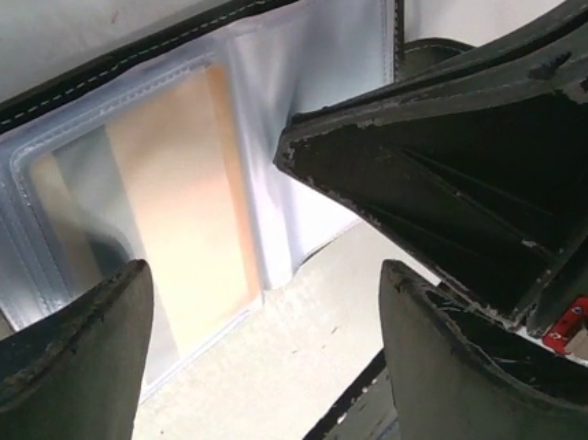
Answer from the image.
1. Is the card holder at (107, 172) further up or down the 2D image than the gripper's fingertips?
Up
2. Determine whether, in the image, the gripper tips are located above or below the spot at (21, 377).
Above
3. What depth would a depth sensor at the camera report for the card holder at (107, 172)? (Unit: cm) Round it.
~14 cm
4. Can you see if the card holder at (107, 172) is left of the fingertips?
Yes
